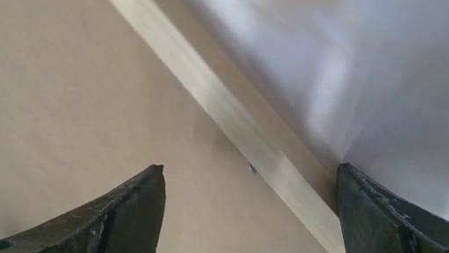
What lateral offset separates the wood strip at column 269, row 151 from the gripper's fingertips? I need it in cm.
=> 0.7 cm right
